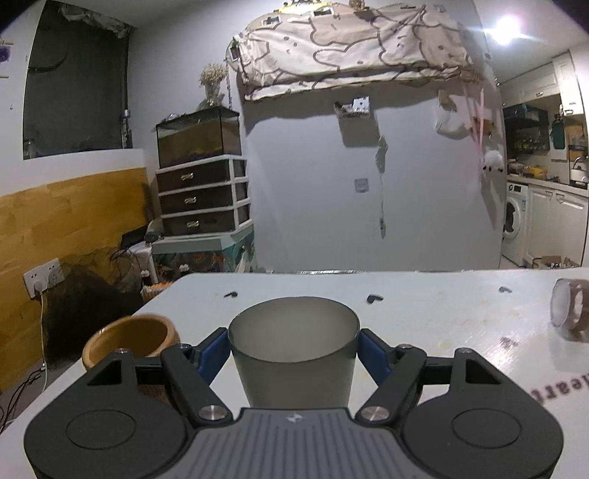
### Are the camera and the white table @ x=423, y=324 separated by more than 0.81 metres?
no

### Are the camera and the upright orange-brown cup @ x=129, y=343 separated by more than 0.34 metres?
no

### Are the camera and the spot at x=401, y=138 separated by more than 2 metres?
no

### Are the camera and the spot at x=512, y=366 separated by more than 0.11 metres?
yes

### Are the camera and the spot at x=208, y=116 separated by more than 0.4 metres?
yes

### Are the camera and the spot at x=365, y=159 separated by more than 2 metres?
no

